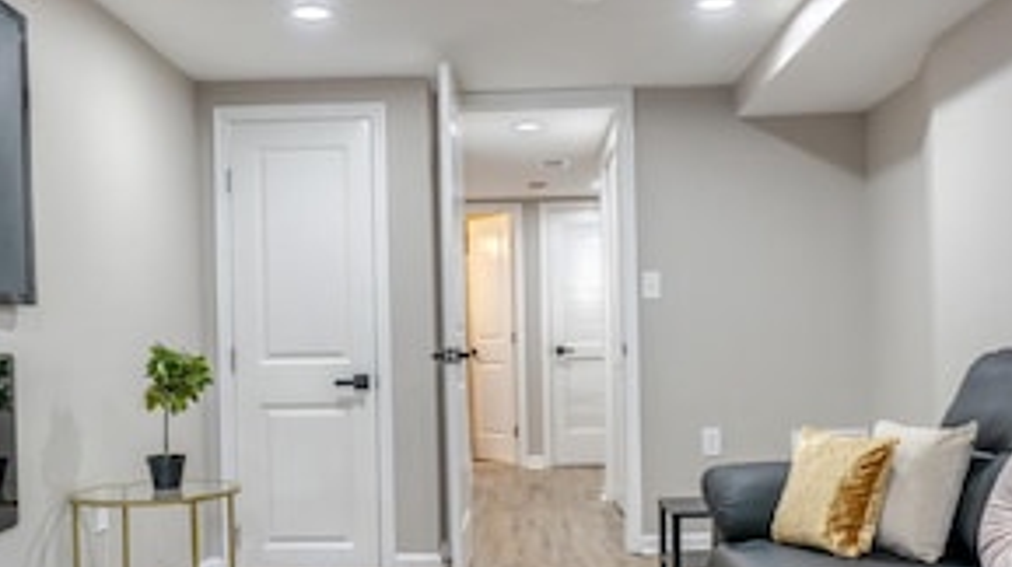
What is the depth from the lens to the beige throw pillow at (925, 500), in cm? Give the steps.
Edges: (925, 425), (925, 564)
True span across the line of sight: about 35.1 cm
Apparent span = 564 - 425 = 139 px
Focal length: about 970 px
Distance = focal length * true span / apparent span = 970 * 35.1 / 139 = 244.9 cm
